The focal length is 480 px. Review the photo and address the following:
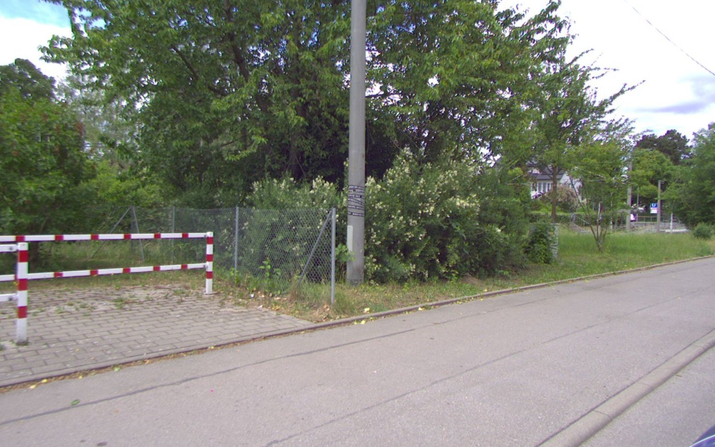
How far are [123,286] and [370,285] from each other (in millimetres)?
4009

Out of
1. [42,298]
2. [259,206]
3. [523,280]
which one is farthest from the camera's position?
[523,280]

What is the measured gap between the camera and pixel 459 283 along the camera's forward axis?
28.7 ft

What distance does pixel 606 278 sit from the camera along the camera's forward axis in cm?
1133

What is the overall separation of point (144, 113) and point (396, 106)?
28.7ft

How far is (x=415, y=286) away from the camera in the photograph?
8.46m

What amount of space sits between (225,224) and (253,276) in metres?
1.41

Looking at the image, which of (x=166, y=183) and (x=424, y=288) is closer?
(x=424, y=288)

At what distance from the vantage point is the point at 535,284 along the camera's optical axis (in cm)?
953

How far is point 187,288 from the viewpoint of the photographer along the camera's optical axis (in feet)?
25.0

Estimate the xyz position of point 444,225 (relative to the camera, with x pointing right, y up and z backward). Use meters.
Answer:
(1.59, -0.02, -9.05)

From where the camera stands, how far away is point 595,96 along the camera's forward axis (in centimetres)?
1870

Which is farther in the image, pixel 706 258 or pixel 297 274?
pixel 706 258

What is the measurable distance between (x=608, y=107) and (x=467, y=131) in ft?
35.4

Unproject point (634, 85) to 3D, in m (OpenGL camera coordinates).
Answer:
(9.89, 4.77, -17.99)

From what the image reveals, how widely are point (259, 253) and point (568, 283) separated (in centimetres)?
650

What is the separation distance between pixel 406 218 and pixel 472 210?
141cm

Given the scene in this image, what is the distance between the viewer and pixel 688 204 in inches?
1413

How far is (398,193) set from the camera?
8.76 meters

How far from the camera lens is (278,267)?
8.68m

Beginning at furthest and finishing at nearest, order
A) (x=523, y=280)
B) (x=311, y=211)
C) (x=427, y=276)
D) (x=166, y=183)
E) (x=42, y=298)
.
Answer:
1. (x=166, y=183)
2. (x=523, y=280)
3. (x=427, y=276)
4. (x=311, y=211)
5. (x=42, y=298)

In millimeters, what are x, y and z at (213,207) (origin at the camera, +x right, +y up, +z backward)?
(-3154, 342, -10322)

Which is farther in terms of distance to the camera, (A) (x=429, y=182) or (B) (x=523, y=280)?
(B) (x=523, y=280)
